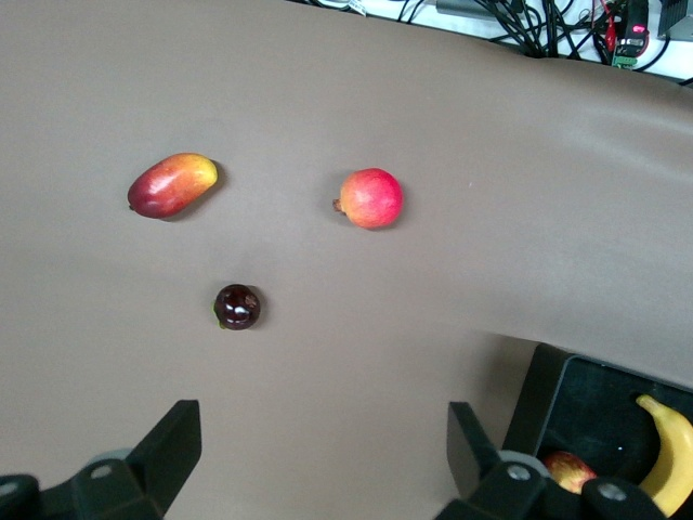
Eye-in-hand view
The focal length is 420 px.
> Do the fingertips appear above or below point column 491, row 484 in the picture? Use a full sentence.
In the picture, the fingertips are above point column 491, row 484.
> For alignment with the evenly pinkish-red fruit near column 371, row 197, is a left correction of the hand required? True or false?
False.
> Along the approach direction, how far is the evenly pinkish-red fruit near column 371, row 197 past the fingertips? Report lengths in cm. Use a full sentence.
In the pointing direction, the distance still to close between the jaws and the evenly pinkish-red fruit near column 371, row 197 is 34.8 centimeters.
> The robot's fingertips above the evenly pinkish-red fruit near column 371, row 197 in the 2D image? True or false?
False.
